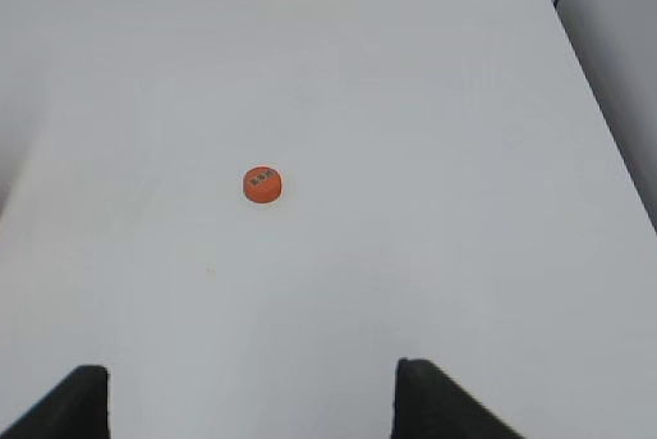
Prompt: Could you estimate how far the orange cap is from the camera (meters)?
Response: 0.46

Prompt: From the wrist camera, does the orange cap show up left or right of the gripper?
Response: right

